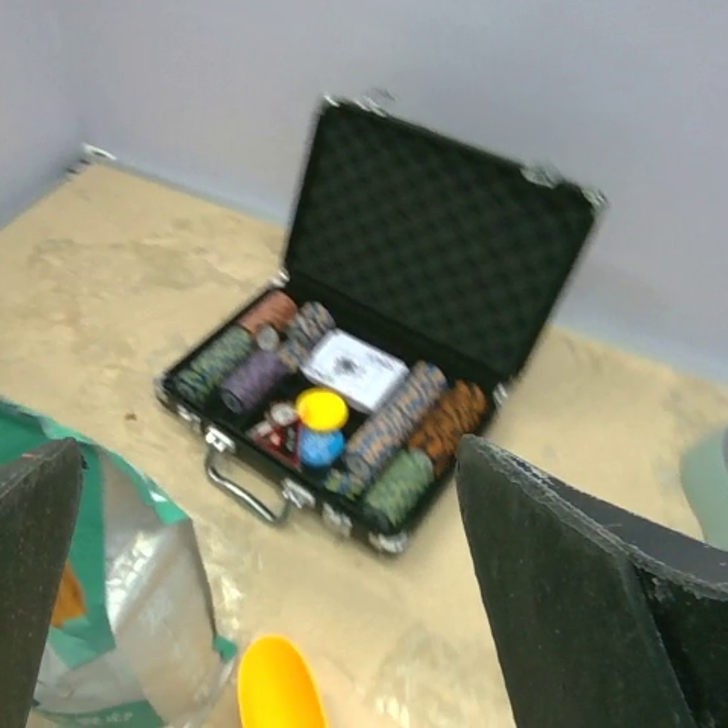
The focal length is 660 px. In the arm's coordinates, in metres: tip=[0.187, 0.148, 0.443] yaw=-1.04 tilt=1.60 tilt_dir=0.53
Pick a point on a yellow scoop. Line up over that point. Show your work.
Yellow scoop: pixel (284, 689)
Where the gripper would land: below the image
Gap right in the image: about -0.004 m
Gap up in the image: about 0.088 m
Image right, in the arm's axes = (cos(yaw), sin(yaw)) = (cos(-1.04), sin(-1.04)) = (0.506, -0.862)
Image up, in the arm's axes = (-sin(yaw), cos(yaw)) = (0.862, 0.506)
Move = gap right * image right + gap up * image up = -0.004 * (0.506, -0.862) + 0.088 * (0.862, 0.506) = (0.074, 0.048) m
Target = tip + move = (0.187, 0.148) + (0.074, 0.048) = (0.261, 0.196) m
Distance to move = sqrt(0.074^2 + 0.048^2) = 0.088 m
Lined up before moving (within 0.02 m)? 0.088 >= 0.02, so no
